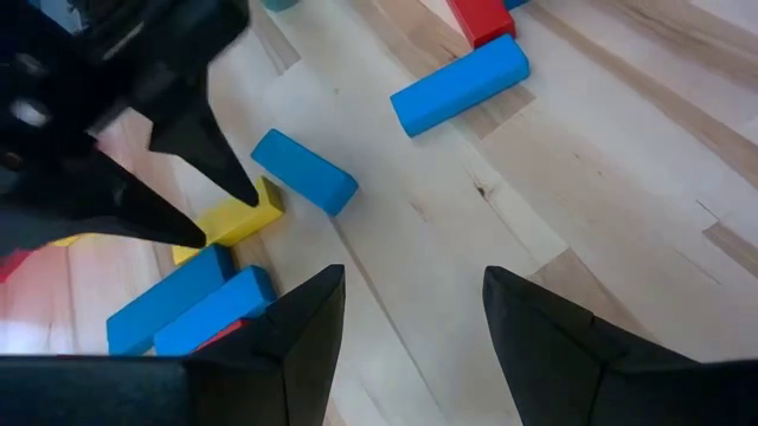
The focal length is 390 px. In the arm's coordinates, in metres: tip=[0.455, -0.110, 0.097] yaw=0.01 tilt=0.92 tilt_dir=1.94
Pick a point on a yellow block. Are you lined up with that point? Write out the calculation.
Yellow block: pixel (231, 223)
Spot straight below the gripper: (480, 335)
Gap right in the image ≈ -0.136 m
Gap up in the image ≈ 0.072 m
Image right, in the arm's axes = (cos(yaw), sin(yaw)) = (cos(0.01), sin(0.01)) = (1.000, 0.010)
Image up, in the arm's axes = (-sin(yaw), cos(yaw)) = (-0.010, 1.000)
Move = gap right × image right + gap up × image up = -0.136 × (1.000, 0.010) + 0.072 × (-0.010, 1.000) = (-0.137, 0.071) m
Goal = tip + move = (0.455, -0.110) + (-0.137, 0.071) = (0.318, -0.039) m
Distance to move = √((-0.137)² + 0.071²) = 0.154 m
Lined up (within 0.02 m)? 0.154 ≥ 0.02, so no
